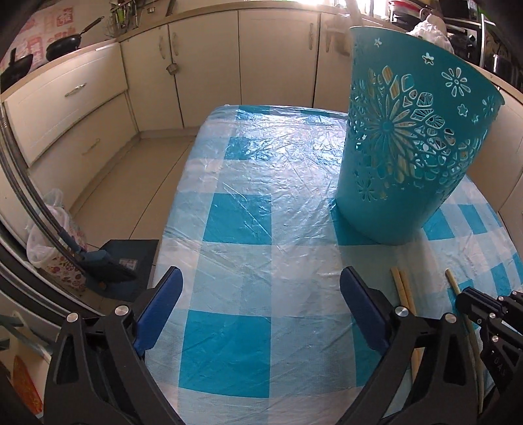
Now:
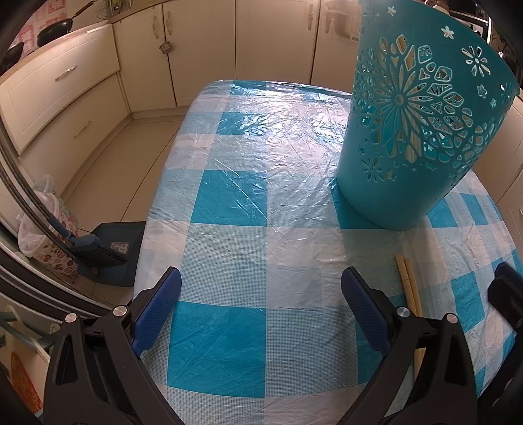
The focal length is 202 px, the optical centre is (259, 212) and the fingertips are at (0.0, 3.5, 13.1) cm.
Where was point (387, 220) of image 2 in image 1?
[383, 236]
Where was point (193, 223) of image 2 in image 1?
[205, 241]
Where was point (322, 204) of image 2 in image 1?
[322, 224]
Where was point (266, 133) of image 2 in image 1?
[270, 158]
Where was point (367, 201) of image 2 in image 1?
[363, 219]
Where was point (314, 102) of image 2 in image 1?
[315, 125]
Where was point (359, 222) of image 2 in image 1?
[356, 239]
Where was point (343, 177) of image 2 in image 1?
[341, 197]
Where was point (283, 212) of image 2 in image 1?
[287, 231]
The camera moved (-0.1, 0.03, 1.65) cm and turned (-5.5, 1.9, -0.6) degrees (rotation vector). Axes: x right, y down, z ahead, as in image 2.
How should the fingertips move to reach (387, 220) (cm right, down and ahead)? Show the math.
In image 1: (383, 236)
Lens distortion: too large to triangulate
Depth by eye ≈ 13.6 cm
Right of the camera ≈ 10.1 cm
Down from the camera ≈ 0.7 cm
Offset = (right, down, depth) - fingertips = (10.1, 0.7, 13.6) - (0.0, 3.5, 13.1) = (10.1, -2.8, 0.5) cm
If I closed now, would that point be between the fingertips? no
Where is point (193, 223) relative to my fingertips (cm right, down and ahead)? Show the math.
In image 1: (205, 241)
Lens distortion: small
With the camera's turn undone = (205, 241) rotated by (5.5, -1.9, 0.6) degrees = (198, 221)
Disparity in x = 198 - 193 = 5 px, too small to triangulate
Depth by eye ≈ 14.0 cm
Right of the camera ≈ -4.8 cm
Down from the camera ≈ 0.8 cm
Offset = (right, down, depth) - fingertips = (-4.8, 0.8, 14.0) - (0.0, 3.5, 13.1) = (-4.8, -2.7, 0.9) cm
If I closed now, would that point be between the fingertips? no
